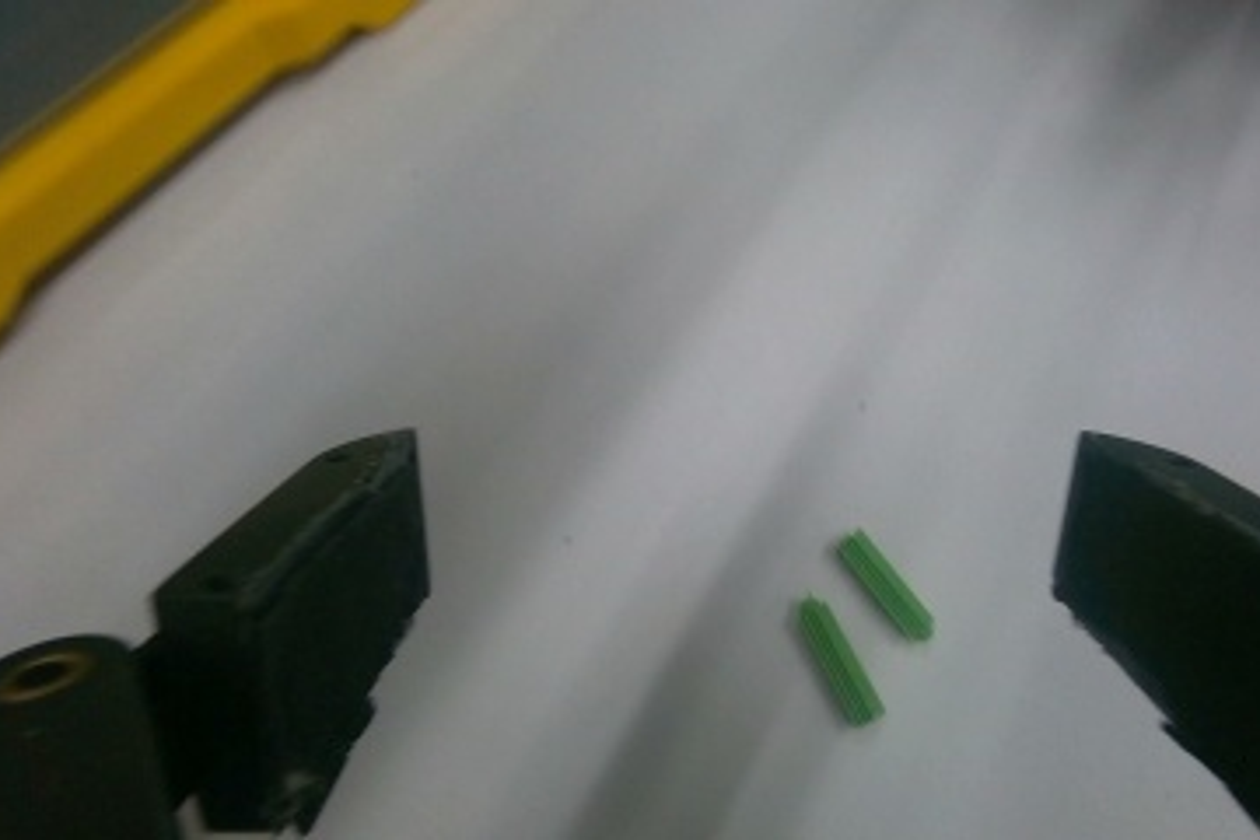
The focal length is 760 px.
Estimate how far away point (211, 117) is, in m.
0.180
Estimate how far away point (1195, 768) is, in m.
0.148
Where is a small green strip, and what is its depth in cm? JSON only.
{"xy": [827, 642], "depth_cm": 15.1}
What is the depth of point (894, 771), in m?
0.144
